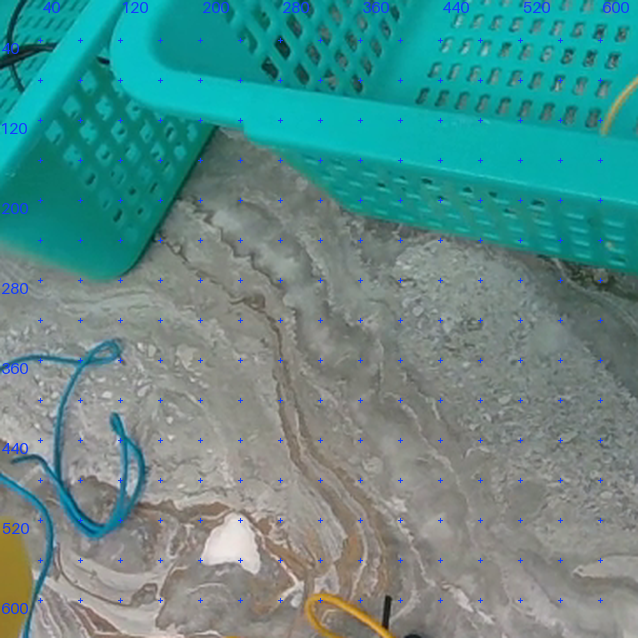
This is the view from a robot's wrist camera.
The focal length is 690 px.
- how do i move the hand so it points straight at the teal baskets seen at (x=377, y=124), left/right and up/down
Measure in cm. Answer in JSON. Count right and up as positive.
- {"right_cm": 0.3, "up_cm": 3.7}
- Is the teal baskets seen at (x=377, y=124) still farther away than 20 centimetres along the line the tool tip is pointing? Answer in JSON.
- {"estimate": false}
